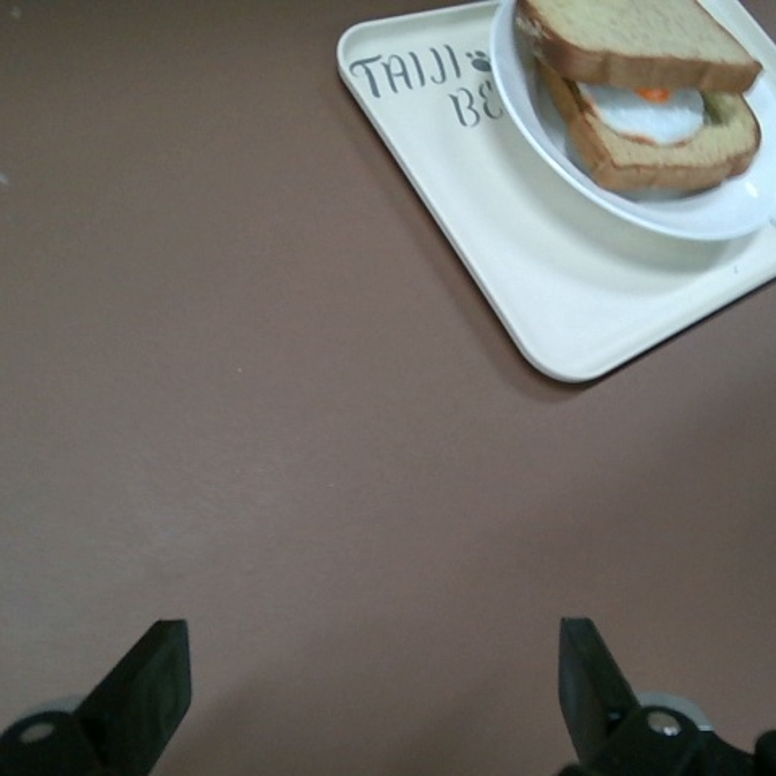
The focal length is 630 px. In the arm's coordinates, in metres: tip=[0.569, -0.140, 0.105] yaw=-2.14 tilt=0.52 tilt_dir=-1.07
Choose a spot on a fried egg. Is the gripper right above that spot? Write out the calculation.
Fried egg: at (645, 110)
Spot straight below the gripper: (326, 632)
Error right in the picture ≈ 0.187 m
Error up in the picture ≈ 0.306 m
Picture right, in the arm's axes = (cos(yaw), sin(yaw)) = (cos(-2.14), sin(-2.14)) = (-0.539, -0.842)
Picture up, in the arm's axes = (-sin(yaw), cos(yaw)) = (0.842, -0.539)
Move = error right · picture right + error up · picture up = 0.187 · (-0.539, -0.842) + 0.306 · (0.842, -0.539) = (0.157, -0.322) m
New position = tip + move = (0.569, -0.140) + (0.157, -0.322) = (0.726, -0.462) m
Length of the move = √(0.157² + (-0.322)²) = 0.358 m
Lined up (within 0.02 m)? 0.358 ≥ 0.02, so no
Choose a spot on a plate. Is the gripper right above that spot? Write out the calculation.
Plate: at (734, 202)
Spot straight below the gripper: (326, 632)
Error right in the picture ≈ 0.267 m
Error up in the picture ≈ 0.269 m
Picture right, in the arm's axes = (cos(yaw), sin(yaw)) = (cos(-2.14), sin(-2.14)) = (-0.539, -0.842)
Picture up, in the arm's axes = (-sin(yaw), cos(yaw)) = (0.842, -0.539)
Move = error right · picture right + error up · picture up = 0.267 · (-0.539, -0.842) + 0.269 · (0.842, -0.539) = (0.083, -0.370) m
New position = tip + move = (0.569, -0.140) + (0.083, -0.370) = (0.652, -0.510) m
Length of the move = √(0.083² + (-0.370)²) = 0.379 m
Lined up (within 0.02 m)? 0.379 ≥ 0.02, so no
